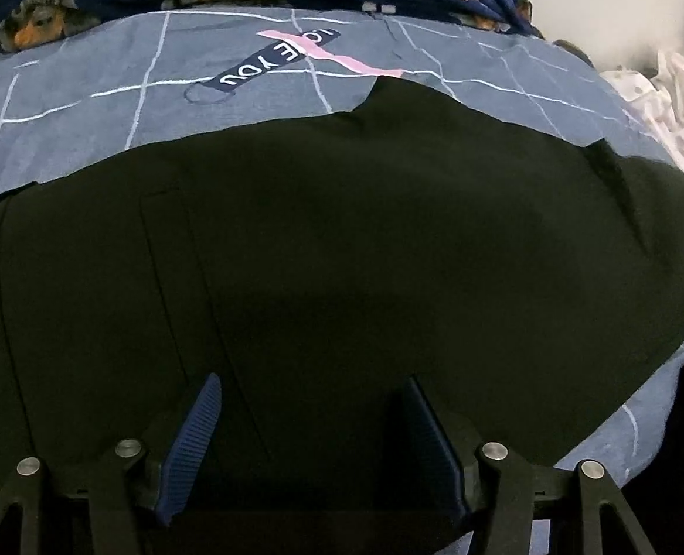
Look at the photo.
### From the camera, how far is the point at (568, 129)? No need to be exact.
31 centimetres or so.

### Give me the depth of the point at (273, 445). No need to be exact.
Looks like 10 centimetres.

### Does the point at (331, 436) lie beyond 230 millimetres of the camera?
No

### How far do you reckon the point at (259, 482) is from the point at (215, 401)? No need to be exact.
3 centimetres

